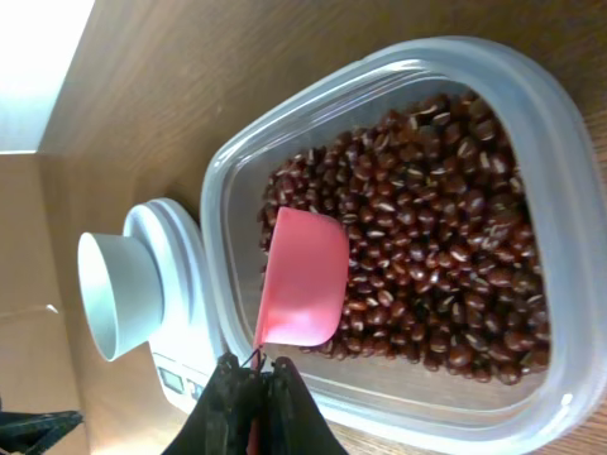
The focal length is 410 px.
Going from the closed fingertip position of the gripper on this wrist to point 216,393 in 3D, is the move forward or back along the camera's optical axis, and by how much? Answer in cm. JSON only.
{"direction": "back", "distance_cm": 2.2}

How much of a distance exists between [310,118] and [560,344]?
0.10 m

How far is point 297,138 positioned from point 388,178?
0.131 feet

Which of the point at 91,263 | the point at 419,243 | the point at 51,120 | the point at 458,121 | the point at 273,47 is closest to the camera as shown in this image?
the point at 458,121

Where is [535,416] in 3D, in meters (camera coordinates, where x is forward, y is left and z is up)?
(0.102, -0.054, -0.045)

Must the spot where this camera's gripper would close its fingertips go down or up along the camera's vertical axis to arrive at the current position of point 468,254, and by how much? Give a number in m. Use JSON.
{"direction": "up", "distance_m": 0.026}

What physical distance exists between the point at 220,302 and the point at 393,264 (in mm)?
92

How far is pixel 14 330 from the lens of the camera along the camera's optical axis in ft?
3.12

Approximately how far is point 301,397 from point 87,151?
2.262 ft

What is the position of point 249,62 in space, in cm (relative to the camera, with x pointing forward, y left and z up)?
(28.6, 3.8, 11.6)

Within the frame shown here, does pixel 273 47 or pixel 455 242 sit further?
pixel 273 47

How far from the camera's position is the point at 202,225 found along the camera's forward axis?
207 mm

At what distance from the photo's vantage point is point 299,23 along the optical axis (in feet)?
0.80

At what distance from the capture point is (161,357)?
432 millimetres

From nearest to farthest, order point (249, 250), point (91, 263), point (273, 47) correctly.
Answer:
point (249, 250)
point (273, 47)
point (91, 263)

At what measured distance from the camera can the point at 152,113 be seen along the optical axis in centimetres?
42.4

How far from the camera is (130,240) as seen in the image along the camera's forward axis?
0.36 meters

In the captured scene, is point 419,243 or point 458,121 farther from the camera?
point 419,243

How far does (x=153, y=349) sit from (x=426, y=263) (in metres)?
0.38

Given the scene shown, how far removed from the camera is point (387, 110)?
14.5cm

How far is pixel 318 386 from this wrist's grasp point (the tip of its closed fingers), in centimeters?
8.3

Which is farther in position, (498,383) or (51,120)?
(51,120)

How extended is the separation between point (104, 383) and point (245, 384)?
829 millimetres

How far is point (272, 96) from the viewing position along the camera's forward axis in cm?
27.1

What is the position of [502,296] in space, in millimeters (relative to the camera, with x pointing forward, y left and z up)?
(132, -61, -21)

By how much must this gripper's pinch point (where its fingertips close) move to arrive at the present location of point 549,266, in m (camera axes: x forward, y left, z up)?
(0.001, -0.063, 0.026)

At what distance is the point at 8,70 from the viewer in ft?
2.09
